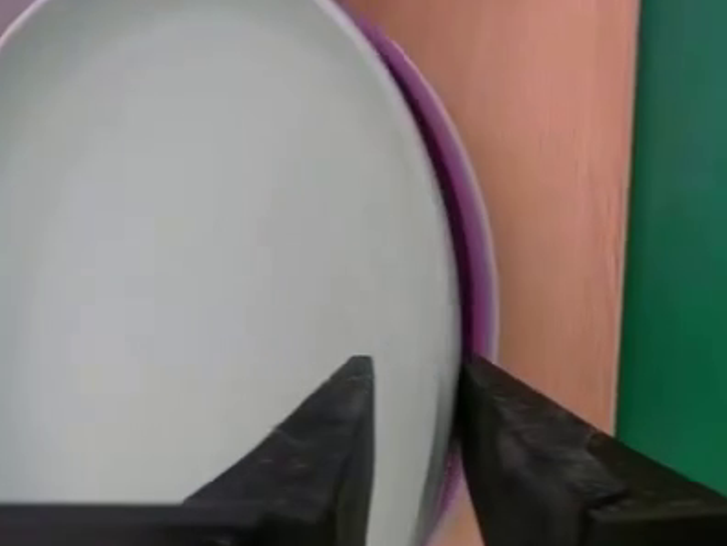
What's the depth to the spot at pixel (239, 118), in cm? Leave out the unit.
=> 16.6
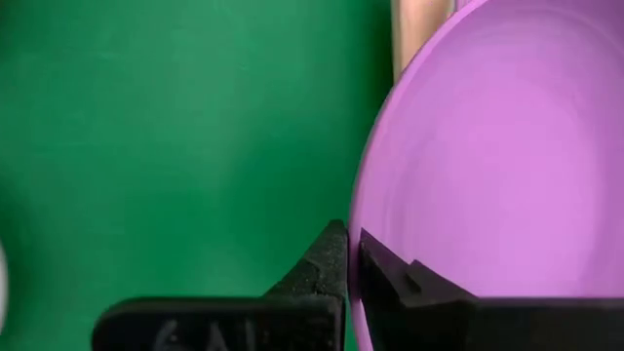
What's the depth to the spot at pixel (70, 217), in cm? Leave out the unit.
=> 19.6
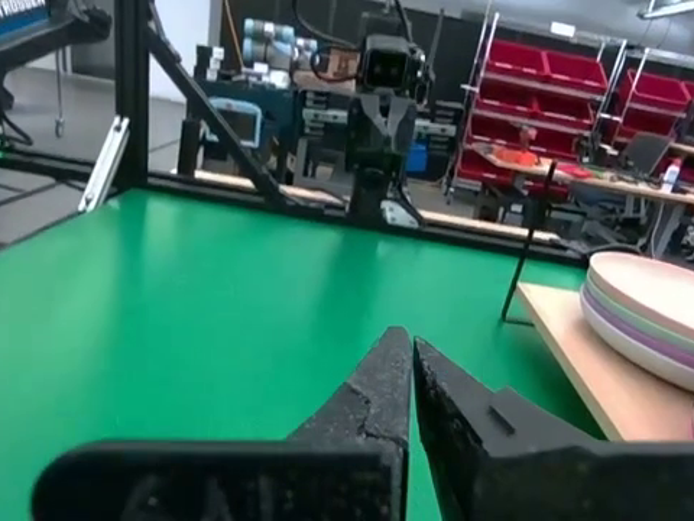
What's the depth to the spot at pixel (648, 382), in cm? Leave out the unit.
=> 34.2
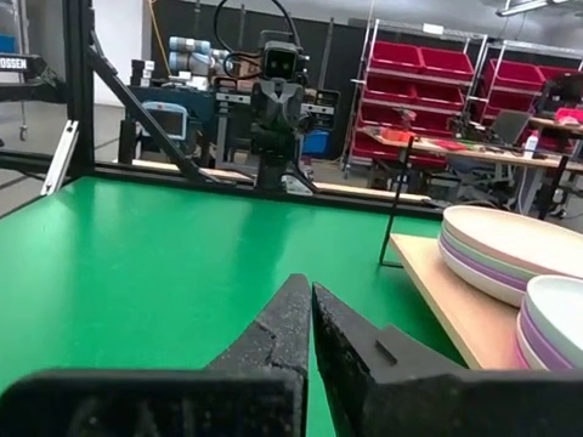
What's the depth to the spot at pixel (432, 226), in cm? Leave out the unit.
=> 73.0
